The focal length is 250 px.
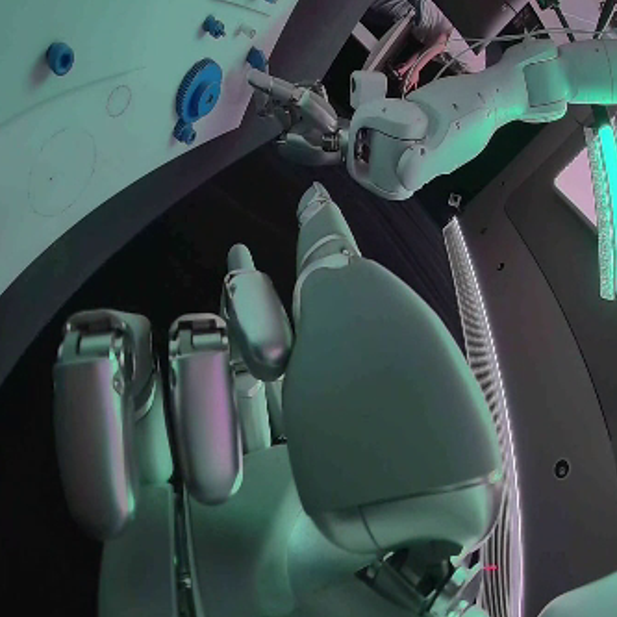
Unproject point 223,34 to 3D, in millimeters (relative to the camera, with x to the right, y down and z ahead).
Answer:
(-78, -199, 165)

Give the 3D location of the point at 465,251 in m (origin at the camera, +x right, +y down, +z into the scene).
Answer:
(1.536, -0.438, 2.121)

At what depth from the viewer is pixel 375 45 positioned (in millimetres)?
1193

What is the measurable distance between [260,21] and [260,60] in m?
0.04

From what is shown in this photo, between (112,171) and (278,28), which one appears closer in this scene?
(112,171)

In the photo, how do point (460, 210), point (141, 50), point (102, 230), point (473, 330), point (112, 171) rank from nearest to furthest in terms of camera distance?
point (141, 50) < point (112, 171) < point (102, 230) < point (473, 330) < point (460, 210)

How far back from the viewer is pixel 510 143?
77.00 inches

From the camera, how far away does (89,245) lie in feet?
0.69

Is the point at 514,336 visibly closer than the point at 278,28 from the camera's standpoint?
No

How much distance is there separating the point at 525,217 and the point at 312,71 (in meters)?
2.20

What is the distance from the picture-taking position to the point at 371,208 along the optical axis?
1641 millimetres

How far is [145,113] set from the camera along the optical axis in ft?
0.56

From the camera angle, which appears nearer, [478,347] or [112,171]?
[112,171]

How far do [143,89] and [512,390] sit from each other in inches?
71.86

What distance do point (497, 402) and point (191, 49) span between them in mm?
1800

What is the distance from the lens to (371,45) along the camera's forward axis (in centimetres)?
120.6

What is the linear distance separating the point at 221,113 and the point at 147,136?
0.459 ft

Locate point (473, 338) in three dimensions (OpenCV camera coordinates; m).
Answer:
(1.244, 0.189, 1.641)

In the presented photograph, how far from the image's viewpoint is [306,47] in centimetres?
37.9

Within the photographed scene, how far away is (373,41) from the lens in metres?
1.19

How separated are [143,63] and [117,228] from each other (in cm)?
17.7

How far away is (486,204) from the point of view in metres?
2.12

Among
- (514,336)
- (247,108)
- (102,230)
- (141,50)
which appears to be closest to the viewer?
(141,50)
